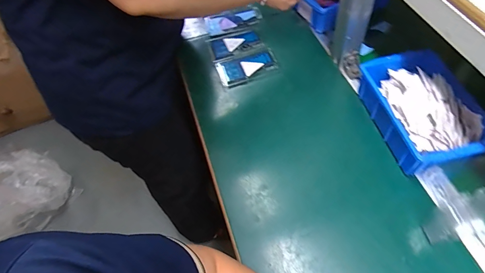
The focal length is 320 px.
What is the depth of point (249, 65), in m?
0.645
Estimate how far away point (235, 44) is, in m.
0.692
